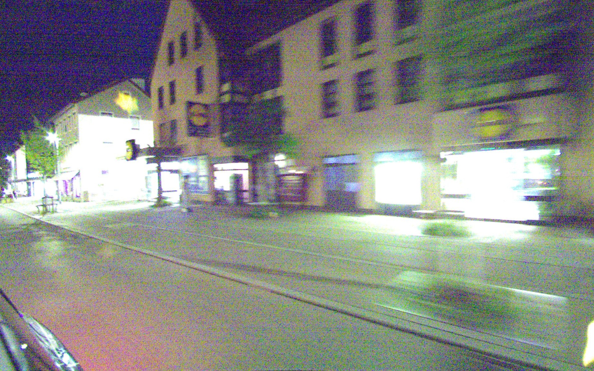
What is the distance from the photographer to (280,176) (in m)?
15.9

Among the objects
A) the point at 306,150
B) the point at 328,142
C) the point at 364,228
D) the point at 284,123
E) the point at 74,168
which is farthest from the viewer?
the point at 74,168

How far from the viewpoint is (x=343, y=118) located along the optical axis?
1365cm

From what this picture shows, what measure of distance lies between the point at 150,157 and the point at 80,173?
15978mm

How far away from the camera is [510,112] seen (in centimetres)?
899

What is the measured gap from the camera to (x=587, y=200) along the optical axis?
9.17 metres

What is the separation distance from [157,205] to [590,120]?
20437 millimetres

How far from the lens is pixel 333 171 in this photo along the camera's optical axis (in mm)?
14223

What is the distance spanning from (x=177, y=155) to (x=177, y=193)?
153 inches

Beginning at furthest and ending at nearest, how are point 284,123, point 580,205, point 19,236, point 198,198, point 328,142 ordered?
point 198,198
point 284,123
point 328,142
point 19,236
point 580,205

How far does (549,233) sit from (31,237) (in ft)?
48.9

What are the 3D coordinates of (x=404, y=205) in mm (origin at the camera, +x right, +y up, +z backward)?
(4319, -773, -11910)

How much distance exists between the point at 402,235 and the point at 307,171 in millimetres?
8092

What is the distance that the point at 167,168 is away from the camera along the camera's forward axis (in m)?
21.7

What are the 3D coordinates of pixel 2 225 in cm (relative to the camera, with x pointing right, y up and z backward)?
(-1271, -176, -1354)

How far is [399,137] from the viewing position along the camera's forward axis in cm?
1187

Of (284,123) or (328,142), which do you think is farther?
(284,123)

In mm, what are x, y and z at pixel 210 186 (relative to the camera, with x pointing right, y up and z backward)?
(-5128, -117, -19327)

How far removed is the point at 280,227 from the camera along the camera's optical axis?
941 cm

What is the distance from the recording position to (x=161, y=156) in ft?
63.2

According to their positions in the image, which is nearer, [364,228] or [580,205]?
[364,228]

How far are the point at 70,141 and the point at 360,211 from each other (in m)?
32.1
